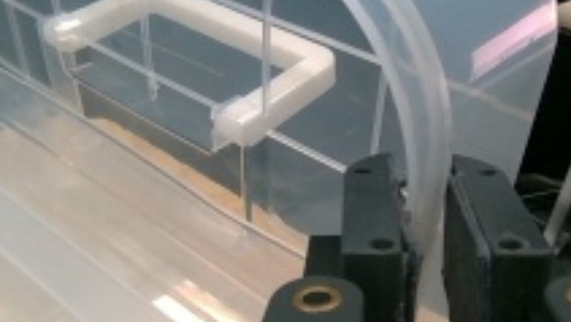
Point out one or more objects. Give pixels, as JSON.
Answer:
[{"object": "lid handle", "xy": [225, 28]}]

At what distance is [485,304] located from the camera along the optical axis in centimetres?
7.6

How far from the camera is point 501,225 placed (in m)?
0.08

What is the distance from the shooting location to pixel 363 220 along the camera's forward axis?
0.09 meters

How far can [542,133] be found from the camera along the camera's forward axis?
186.7cm

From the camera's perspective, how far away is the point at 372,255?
0.260ft
